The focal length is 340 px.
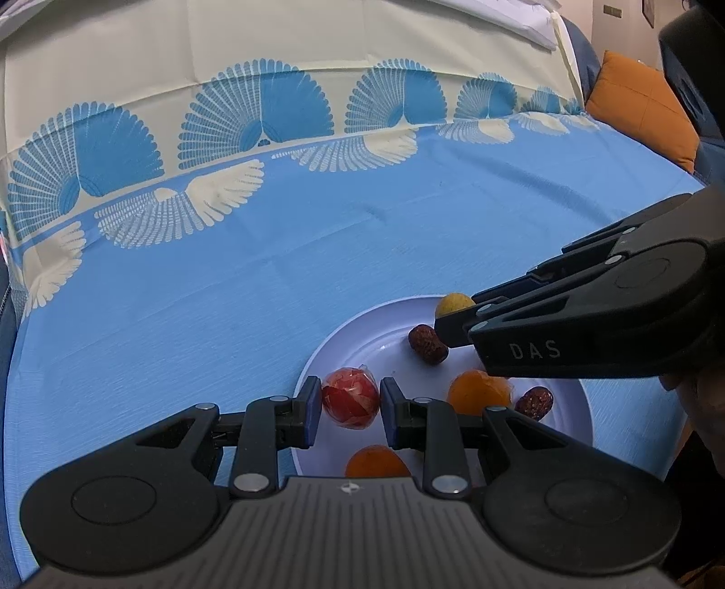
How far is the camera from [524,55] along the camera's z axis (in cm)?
69.2

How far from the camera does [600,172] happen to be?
530 mm

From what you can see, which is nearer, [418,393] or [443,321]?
[443,321]

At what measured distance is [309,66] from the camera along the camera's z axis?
1.536 ft

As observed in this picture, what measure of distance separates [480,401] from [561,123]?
1003mm

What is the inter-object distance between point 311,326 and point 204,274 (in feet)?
0.456

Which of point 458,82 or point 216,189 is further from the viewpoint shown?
point 458,82

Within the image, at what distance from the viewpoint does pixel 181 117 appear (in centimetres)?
40.1

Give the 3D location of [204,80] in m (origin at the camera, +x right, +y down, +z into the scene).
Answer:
(-0.225, -0.337, 0.391)

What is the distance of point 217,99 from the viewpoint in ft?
1.375

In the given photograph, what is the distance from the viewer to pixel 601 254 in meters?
0.126

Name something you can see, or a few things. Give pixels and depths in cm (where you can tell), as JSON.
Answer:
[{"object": "white plate", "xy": [363, 335], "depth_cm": 24.8}, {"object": "orange cushion", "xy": [644, 104]}, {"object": "yellow fruit", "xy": [453, 302]}, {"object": "blue tablecloth", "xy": [272, 281], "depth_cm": 31.6}, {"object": "red wrapped fruit", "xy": [350, 398], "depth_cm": 14.6}]

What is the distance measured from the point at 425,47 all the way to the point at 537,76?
486 mm

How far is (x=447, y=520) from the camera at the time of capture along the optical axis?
0.049m

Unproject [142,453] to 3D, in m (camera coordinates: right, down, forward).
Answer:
(-0.049, 0.035, 0.061)

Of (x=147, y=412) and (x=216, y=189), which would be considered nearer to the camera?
(x=147, y=412)

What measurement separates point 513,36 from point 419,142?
0.571 m

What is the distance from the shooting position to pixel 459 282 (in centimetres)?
31.0
